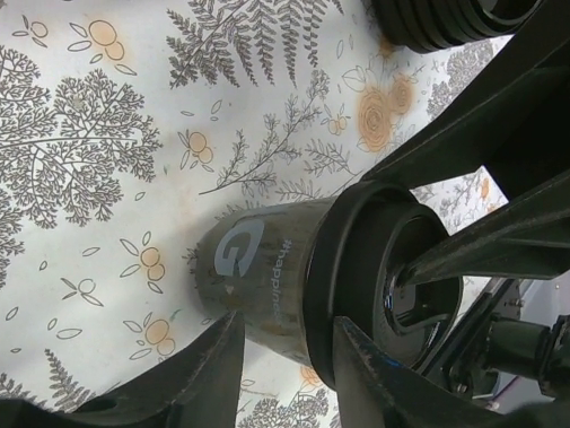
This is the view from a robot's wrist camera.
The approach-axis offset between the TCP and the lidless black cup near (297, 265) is 23 millimeters.
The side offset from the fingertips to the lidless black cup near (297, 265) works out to 4 millimeters right.
